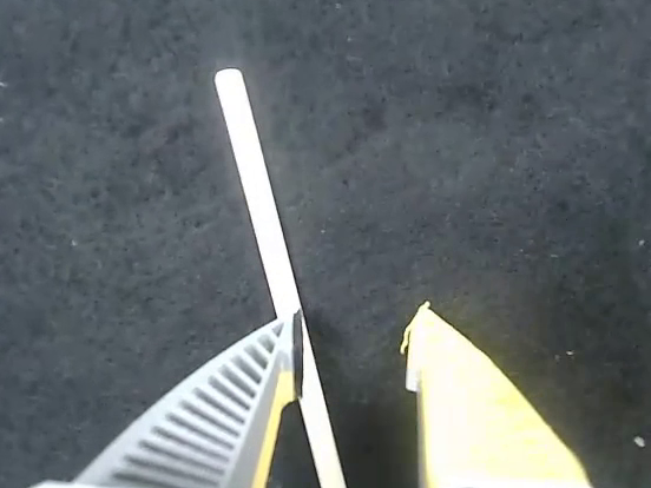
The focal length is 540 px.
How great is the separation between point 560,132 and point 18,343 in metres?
0.140

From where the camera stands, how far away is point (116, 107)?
12.6 centimetres

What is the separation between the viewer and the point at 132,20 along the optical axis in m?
0.124

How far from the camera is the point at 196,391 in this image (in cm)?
9.9

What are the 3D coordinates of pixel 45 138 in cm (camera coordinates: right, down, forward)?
(-6.6, -2.5, 12.7)

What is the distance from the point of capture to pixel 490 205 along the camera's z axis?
127mm

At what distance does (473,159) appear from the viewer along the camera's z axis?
12.7 centimetres

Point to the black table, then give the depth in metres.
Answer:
[528, 150], 0.127 metres

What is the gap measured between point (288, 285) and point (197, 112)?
0.152 feet

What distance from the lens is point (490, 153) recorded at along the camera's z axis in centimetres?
12.7

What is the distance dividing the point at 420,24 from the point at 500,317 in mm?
72

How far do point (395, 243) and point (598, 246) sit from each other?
1.90 inches

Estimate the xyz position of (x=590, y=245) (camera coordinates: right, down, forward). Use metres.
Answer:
(0.063, 0.000, 0.128)

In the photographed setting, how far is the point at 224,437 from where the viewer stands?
8.8 cm

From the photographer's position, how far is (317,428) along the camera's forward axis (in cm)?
13.3
